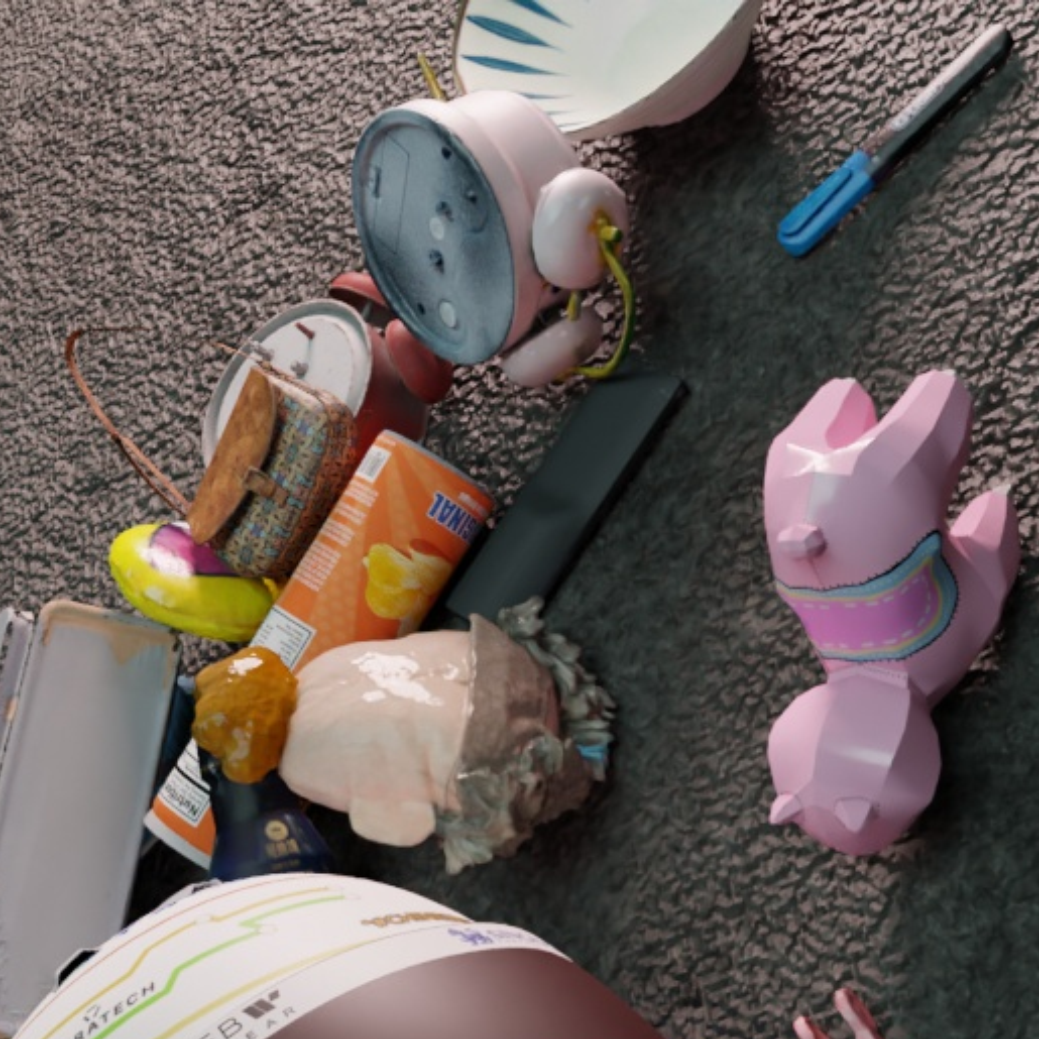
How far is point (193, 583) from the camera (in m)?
0.89
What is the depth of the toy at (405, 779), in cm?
76.5
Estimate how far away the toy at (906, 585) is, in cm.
65.5
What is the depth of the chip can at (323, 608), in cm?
85.3
